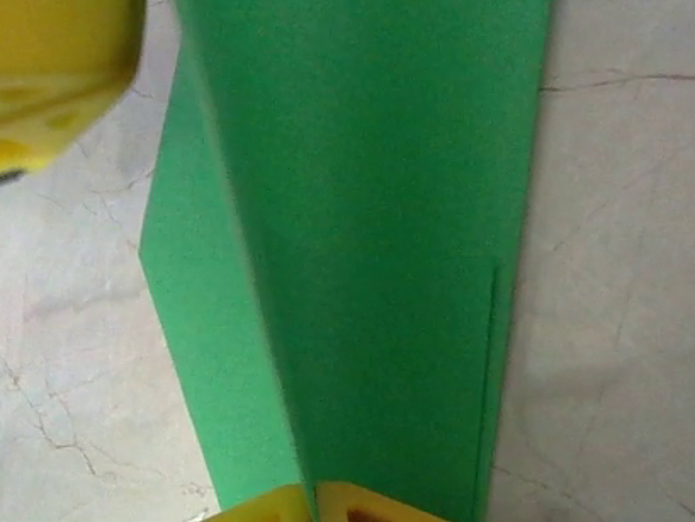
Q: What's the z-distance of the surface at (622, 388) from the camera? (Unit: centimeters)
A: 8.0cm
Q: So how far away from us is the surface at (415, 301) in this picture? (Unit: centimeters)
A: 9.4cm
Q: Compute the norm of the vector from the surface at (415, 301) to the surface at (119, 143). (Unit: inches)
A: 4.2in
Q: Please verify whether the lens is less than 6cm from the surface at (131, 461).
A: no
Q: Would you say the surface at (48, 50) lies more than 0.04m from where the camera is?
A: yes
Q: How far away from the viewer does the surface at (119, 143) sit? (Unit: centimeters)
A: 16.9cm
